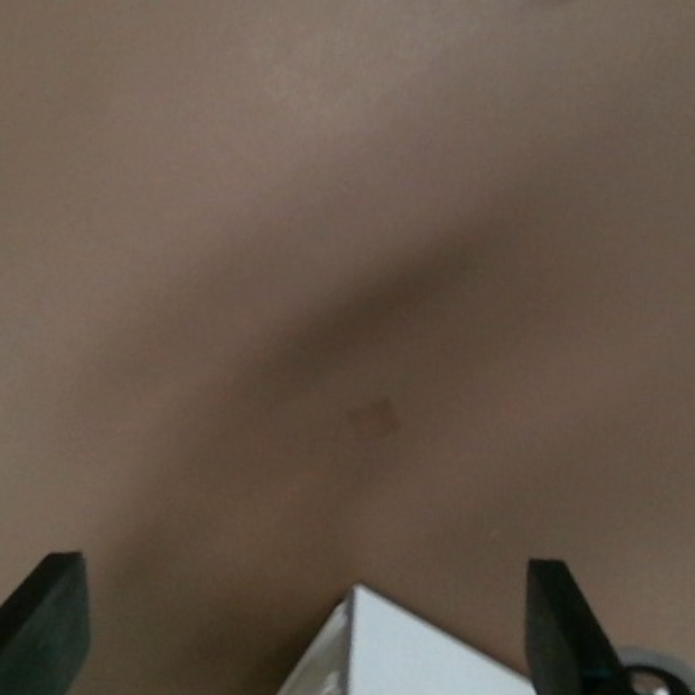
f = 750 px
The drawer at (385, 684) — left of the gripper or not?
Nope.

In the approach direction, what's the distance between the fingertips and the drawer at (385, 684)? Answer in centimetres.
25

wrist view, how much up or down to line the jaws with the drawer at (385, 684)? Answer in centimetres. Use signs: + is up.
-20

